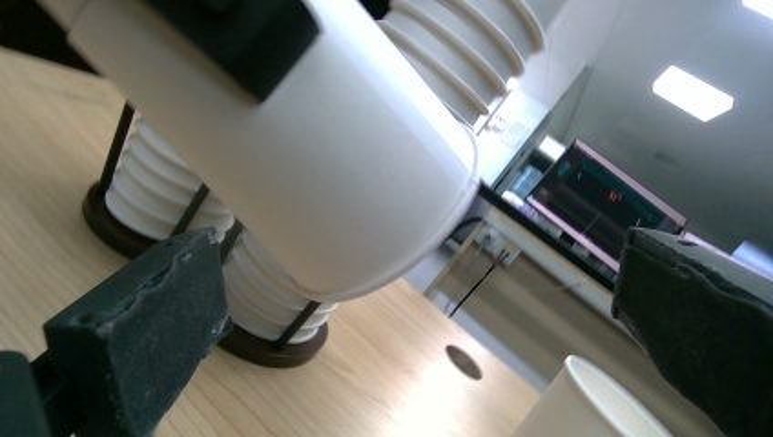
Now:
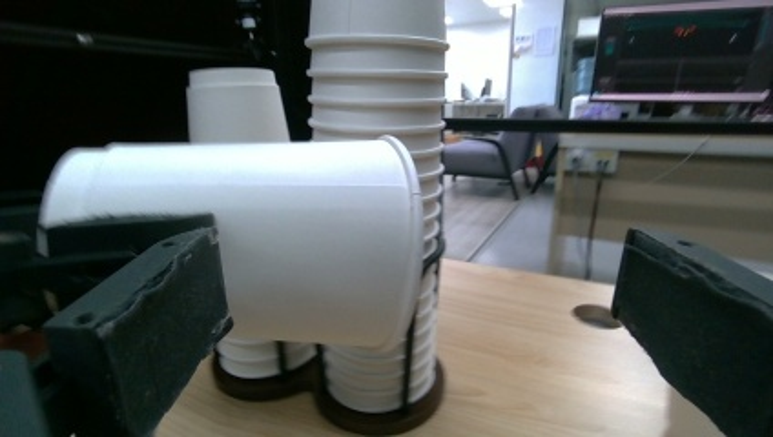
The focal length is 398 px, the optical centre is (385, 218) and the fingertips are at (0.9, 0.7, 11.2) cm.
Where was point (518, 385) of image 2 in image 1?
[381, 379]
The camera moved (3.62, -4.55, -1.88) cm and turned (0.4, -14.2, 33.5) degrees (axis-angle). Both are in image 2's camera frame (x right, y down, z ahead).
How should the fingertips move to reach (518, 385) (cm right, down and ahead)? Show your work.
In image 1: (381, 379)
Lens distortion: small
Corrected for the turn = (381, 379) rotated by (-0.4, 14.2, -33.5) degrees = (574, 336)
Shift in x = 574 - 518 = 56 px
Pixels from centre = 574 - 385 = 189 px
Depth = (focal length * move right - pixels from centre * move ahead) / shift = (398 * 3.62 - 189 * (-1.88)) / 56 = (1440.76 - (-355.32)) / 56 = 1796.08 / 56 = 32.1 cm
Right of the camera: about 10.9 cm
Down from the camera: about 13.6 cm
Offset = (right, down, depth) - fingertips = (10.9, 13.6, 32.1) - (0.9, 0.7, 11.2) = (10.0, 12.9, 20.9) cm
Between the fingers? no
